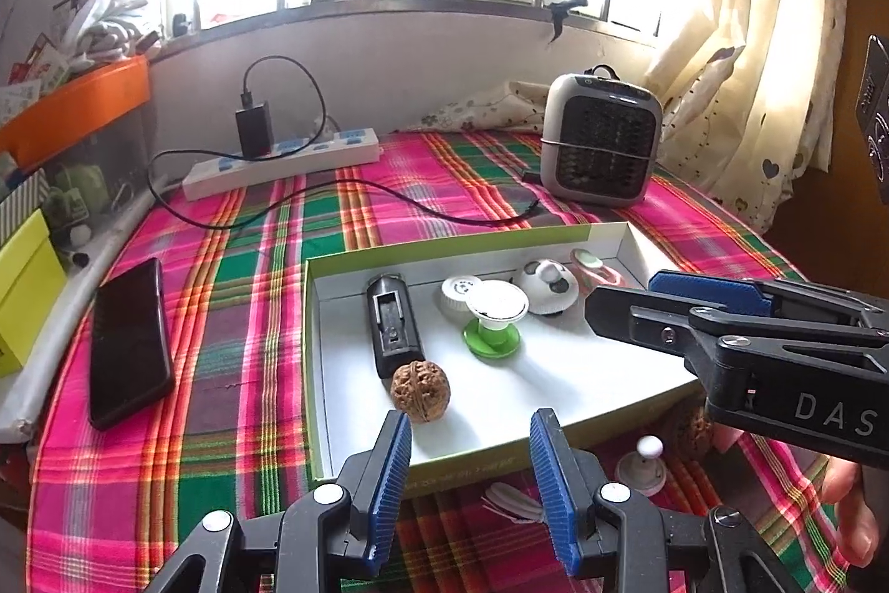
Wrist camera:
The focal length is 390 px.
Query: Which is it in the photo: is the brown wrinkled walnut at pixel x=419, y=388 to the left or to the right of the green-edged white cardboard tray at pixel x=602, y=388?
A: right
B: left
Result: B
Query: For grasp planning: is the width of the brown wrinkled walnut at pixel x=419, y=388 more than 5 cm?
A: No
B: Yes
Result: A
